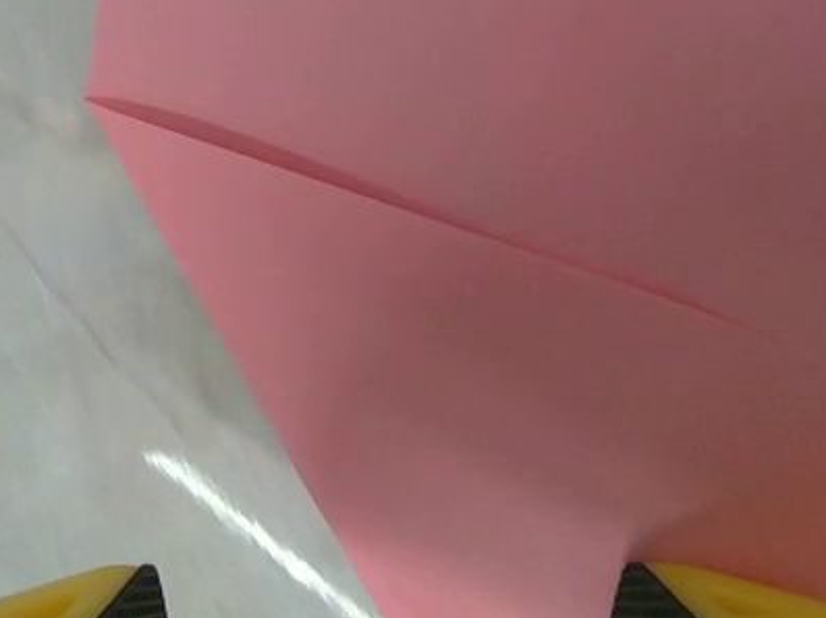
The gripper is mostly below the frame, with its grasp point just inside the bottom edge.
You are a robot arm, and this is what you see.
Q1. Tell the distance of the fingers tips to the pink sheet at <710, 52>. [millimeters]
A1. Approximately 67 mm.

